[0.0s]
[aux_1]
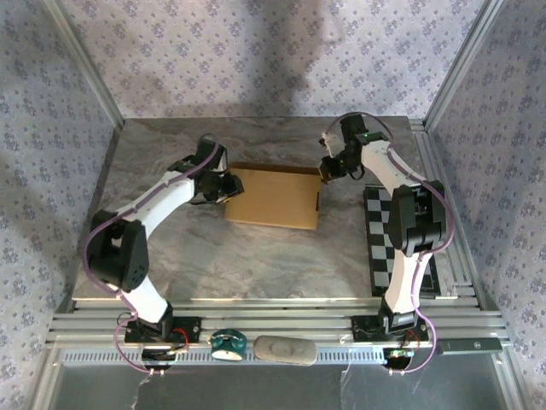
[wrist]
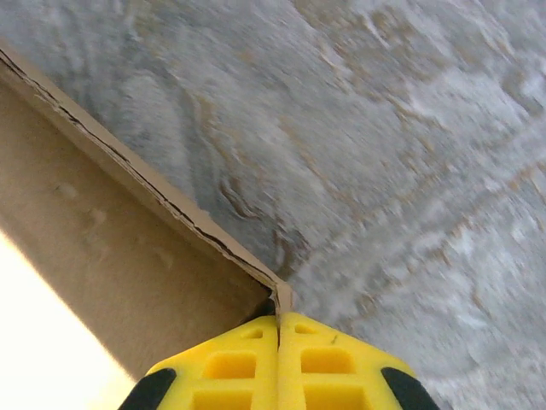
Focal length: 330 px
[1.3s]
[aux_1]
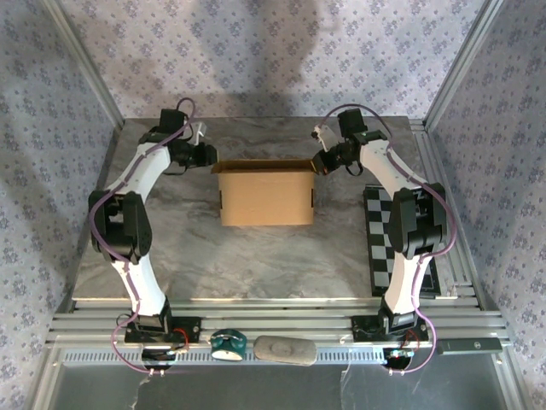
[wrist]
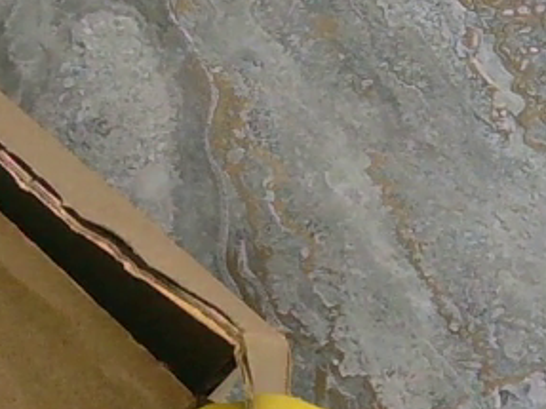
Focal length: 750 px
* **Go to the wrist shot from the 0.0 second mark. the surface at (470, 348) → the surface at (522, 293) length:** 4 centimetres
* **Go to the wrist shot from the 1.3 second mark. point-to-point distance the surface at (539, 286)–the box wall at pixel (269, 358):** 14 centimetres
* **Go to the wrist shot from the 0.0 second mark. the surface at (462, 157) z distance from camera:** 17 centimetres
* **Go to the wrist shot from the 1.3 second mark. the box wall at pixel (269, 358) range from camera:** 9 centimetres
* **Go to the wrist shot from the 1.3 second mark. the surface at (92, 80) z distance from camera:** 25 centimetres
